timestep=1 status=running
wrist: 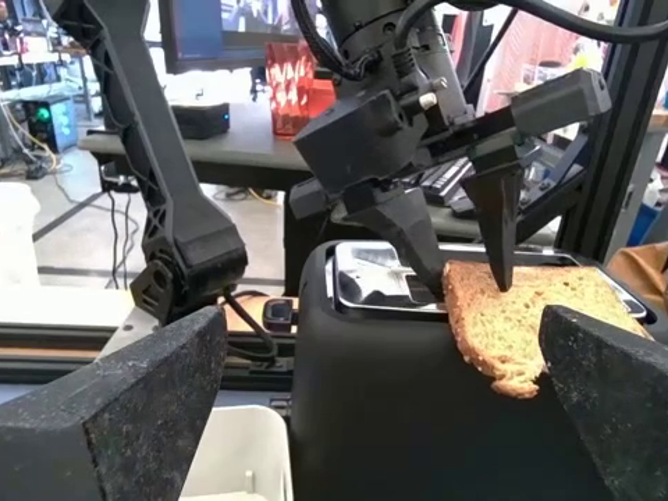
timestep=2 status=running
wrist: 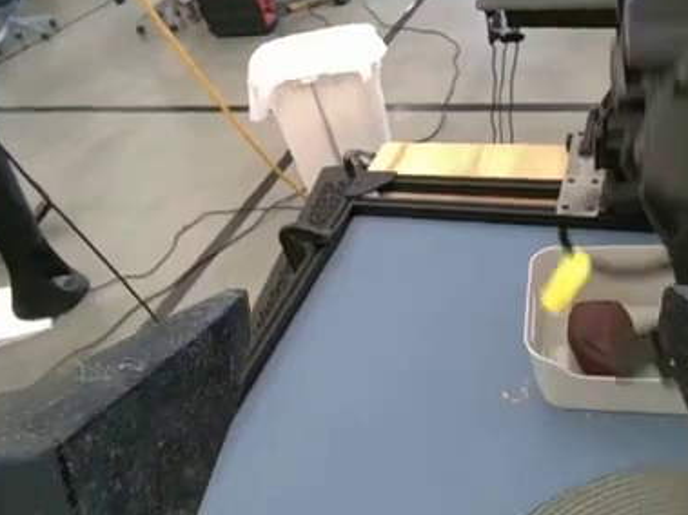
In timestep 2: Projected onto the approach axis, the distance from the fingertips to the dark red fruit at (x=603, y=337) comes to 35 cm.
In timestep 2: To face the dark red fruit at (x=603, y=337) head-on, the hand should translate 15 cm right and 23 cm down.
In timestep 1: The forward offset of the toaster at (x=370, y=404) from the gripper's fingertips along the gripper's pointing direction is 12 cm.
